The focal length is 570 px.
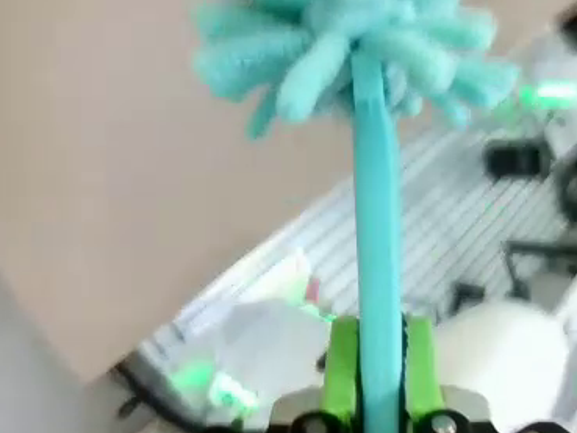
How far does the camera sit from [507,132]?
1022 mm

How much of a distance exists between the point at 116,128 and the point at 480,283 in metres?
0.749

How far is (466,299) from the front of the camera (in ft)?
3.084

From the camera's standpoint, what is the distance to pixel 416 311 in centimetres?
89.7

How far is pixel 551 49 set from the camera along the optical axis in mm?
1079

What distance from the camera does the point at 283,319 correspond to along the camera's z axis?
67.5 cm

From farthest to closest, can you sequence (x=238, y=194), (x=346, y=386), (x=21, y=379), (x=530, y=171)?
(x=21, y=379) > (x=530, y=171) > (x=238, y=194) > (x=346, y=386)

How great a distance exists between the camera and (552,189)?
1132 millimetres

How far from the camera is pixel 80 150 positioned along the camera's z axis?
454 mm

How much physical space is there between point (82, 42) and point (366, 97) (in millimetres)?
391

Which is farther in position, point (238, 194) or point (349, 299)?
point (349, 299)

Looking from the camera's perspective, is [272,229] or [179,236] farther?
[272,229]

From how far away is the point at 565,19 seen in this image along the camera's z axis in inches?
88.50

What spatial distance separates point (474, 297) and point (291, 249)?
380 millimetres

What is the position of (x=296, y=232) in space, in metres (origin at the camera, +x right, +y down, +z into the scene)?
(0.010, 0.021, 0.757)

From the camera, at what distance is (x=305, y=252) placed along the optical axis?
0.766 metres

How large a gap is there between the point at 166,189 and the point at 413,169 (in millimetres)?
490

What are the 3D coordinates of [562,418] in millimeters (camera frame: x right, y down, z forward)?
(547, 410, 1002)

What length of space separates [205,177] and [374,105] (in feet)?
1.325

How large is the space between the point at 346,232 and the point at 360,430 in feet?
2.255

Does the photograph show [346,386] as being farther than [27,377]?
No

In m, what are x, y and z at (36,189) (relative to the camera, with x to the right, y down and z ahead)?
(-0.206, -0.021, 0.434)

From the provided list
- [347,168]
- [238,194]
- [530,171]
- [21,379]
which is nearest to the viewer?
[238,194]
